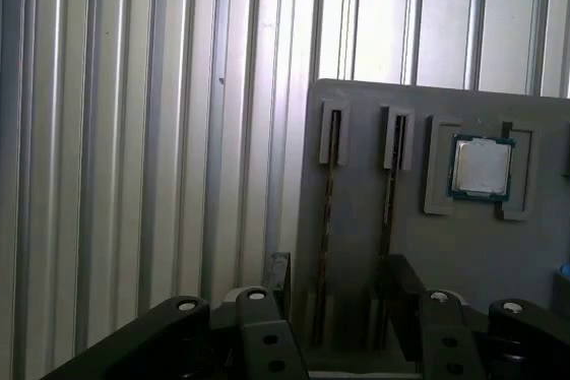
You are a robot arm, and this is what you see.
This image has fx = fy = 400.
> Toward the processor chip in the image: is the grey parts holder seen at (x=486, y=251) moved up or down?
Up.
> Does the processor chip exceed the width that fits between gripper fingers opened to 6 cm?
Nope.
